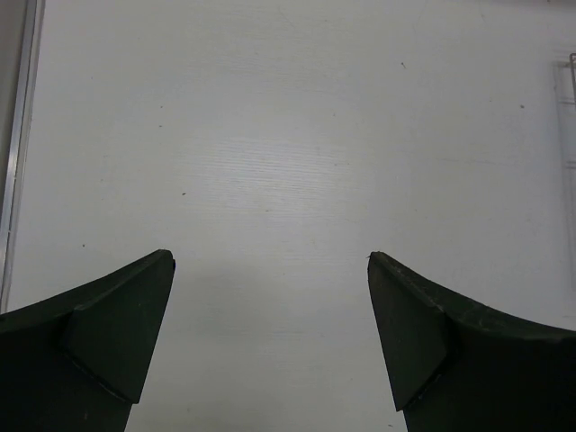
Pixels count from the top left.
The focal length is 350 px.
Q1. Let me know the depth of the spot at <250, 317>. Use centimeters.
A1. 44.7

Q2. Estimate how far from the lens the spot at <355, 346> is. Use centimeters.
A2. 46.1

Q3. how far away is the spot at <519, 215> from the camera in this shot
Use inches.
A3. 20.6

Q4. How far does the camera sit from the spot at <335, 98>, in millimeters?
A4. 505

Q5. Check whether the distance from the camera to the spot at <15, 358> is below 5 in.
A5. yes

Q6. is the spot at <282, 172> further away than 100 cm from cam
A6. no

